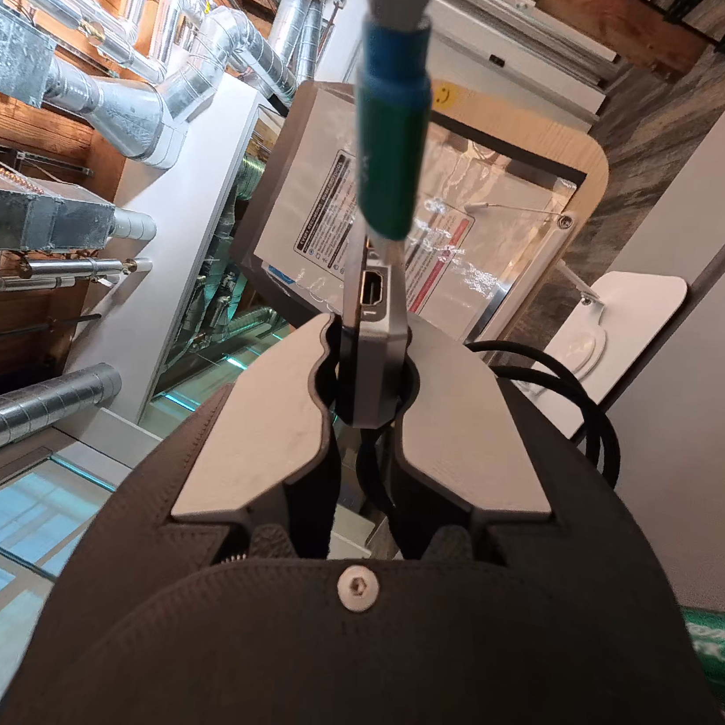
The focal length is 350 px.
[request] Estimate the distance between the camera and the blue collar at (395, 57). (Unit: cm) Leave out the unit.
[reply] 4.6
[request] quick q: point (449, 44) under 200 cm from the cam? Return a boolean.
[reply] false
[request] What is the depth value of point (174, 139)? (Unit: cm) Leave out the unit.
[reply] 240.6
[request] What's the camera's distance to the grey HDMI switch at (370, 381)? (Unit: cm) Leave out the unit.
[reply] 9.6
